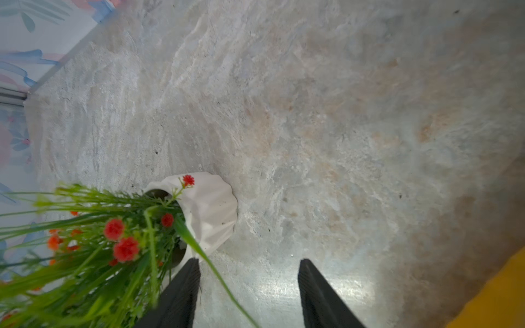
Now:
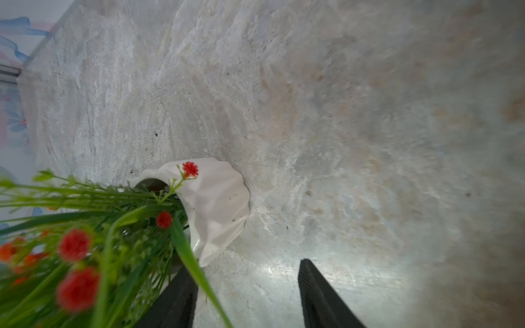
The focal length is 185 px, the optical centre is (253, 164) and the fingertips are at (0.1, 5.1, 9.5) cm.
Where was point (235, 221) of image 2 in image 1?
[225, 224]
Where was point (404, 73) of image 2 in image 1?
[349, 106]
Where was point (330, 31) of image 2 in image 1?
[296, 73]
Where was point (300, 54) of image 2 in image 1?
[274, 89]
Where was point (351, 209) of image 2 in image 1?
[318, 212]
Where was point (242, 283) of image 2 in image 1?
[232, 283]
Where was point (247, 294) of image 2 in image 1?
[236, 292]
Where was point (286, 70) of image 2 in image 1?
[264, 101]
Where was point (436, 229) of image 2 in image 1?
[381, 224]
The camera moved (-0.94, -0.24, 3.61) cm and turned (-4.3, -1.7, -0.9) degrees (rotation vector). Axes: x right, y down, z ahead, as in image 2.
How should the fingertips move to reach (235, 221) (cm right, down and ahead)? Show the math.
Match in image 1: (225, 224)
Lens distortion: small
With the camera's turn undone = (225, 224) rotated by (4.3, 1.7, 0.9) degrees = (230, 208)
Disparity in y = 208 - 221 = -13 px
Pixels from centre = 208 - 164 = 44 px
Depth = (focal length * move down - pixels from centre * move ahead) / disparity = (185 * (-0.24) - 44 * 3.61) / (-13) = (-44.4 - 158.84) / (-13) = -203.24 / (-13) = 15.6 cm
Right of the camera ~ -1.5 cm
Down from the camera ~ 4.5 cm
Offset = (right, down, depth) - fingertips = (-1.5, 4.5, 15.6) - (0.1, 5.1, 9.5) = (-1.6, -0.6, 6.1) cm
Would the fingertips close on that exact spot? no
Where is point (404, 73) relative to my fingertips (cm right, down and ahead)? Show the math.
Match in image 1: (349, 106)
Lens distortion: small
With the camera's turn undone = (349, 106) rotated by (4.3, 1.7, 0.9) degrees = (360, 91)
Disparity in x = 360 - 404 = -44 px
Pixels from centre = 360 - 253 = 107 px
Depth = (focal length * move right - pixels from centre * move ahead) / disparity = (185 * (-0.94) - 107 * 3.61) / (-44) = (-173.9 - 386.27) / (-44) = -560.17 / (-44) = 12.7 cm
Right of the camera ~ 10.5 cm
Down from the camera ~ -5.8 cm
Offset = (right, down, depth) - fingertips = (10.5, -5.8, 12.7) - (0.1, 5.1, 9.5) = (10.4, -10.9, 3.2) cm
Would the fingertips close on that exact spot? no
